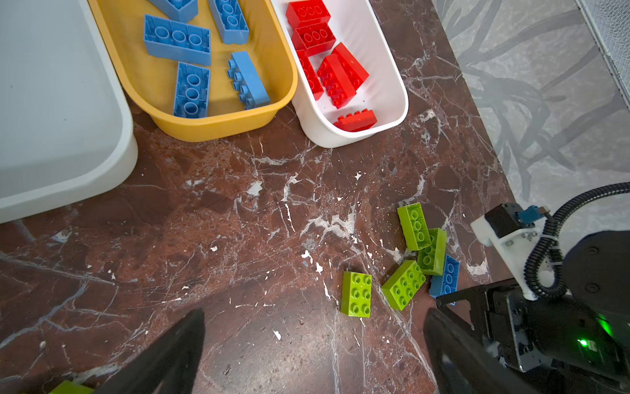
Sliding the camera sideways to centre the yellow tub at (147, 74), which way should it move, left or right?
left
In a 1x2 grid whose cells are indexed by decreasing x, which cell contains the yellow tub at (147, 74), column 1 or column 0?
column 1
